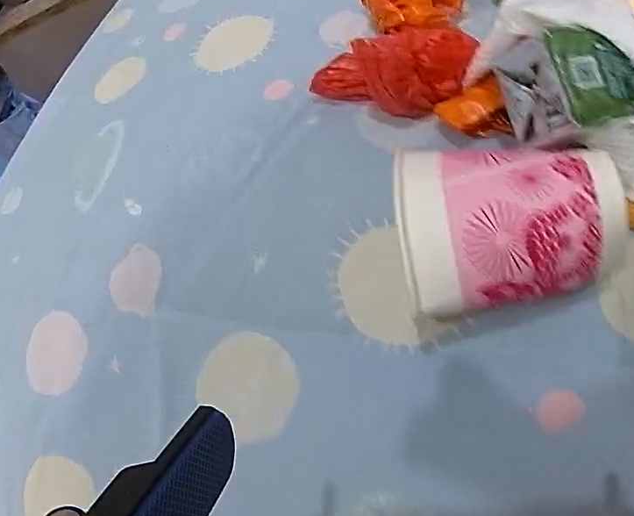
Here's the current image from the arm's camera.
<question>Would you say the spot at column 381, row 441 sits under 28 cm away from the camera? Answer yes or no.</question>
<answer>Yes</answer>
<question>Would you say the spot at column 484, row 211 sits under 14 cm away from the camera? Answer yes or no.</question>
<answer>No</answer>
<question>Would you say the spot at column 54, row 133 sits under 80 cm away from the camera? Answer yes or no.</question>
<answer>Yes</answer>
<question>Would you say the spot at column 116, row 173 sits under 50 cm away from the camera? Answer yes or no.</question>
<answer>Yes</answer>
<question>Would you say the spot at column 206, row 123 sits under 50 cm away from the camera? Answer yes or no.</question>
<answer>Yes</answer>
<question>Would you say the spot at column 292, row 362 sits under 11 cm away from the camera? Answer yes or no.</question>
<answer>No</answer>
